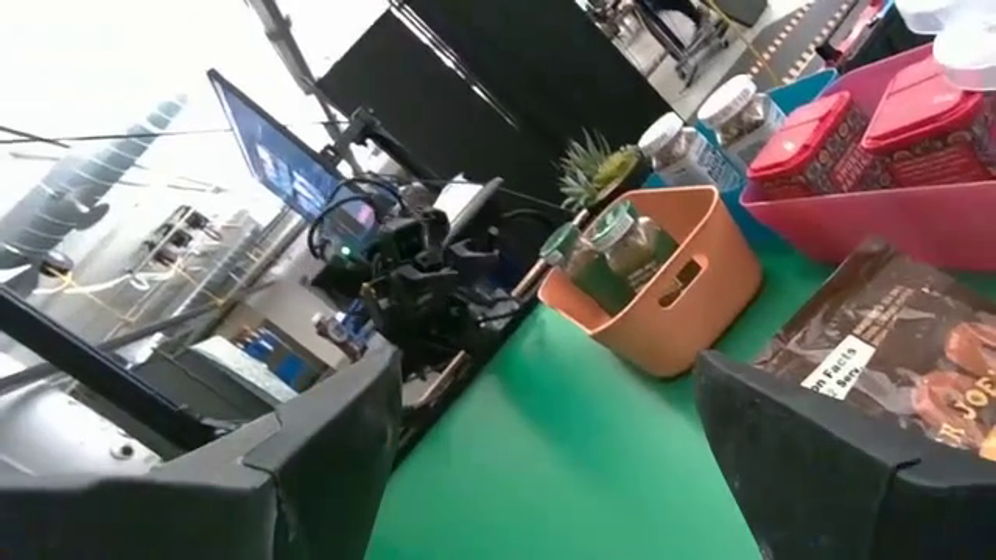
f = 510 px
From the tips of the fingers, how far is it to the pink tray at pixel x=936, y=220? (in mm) Estimated at 269 mm.
